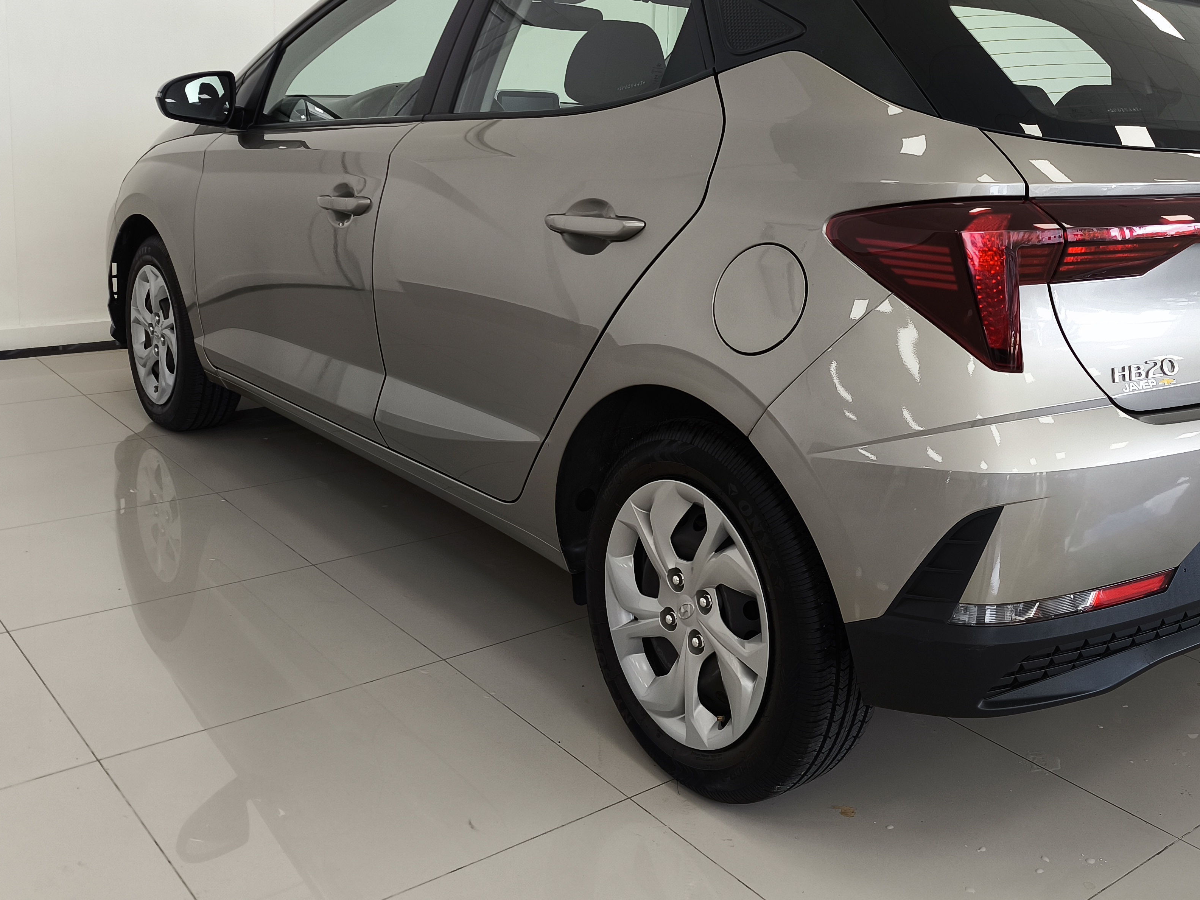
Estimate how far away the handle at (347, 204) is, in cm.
271.9
